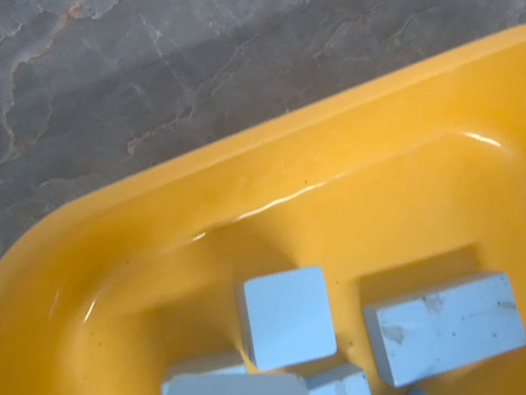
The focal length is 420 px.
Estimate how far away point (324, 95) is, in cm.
20.2
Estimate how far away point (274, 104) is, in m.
0.198
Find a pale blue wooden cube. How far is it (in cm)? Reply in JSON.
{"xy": [288, 333], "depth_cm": 14.9}
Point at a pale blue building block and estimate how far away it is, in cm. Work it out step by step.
Position in the image: (452, 328)
Opposite edges: (372, 350), (517, 308)
Span in the image = √((517 − 372)² + (350 − 308)²) = 151 px
Real span ≈ 6.2 cm
Distance = focal length × real span / span in the image = 420 × 6.2 / 151 = 17.2 cm
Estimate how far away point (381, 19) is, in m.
0.212
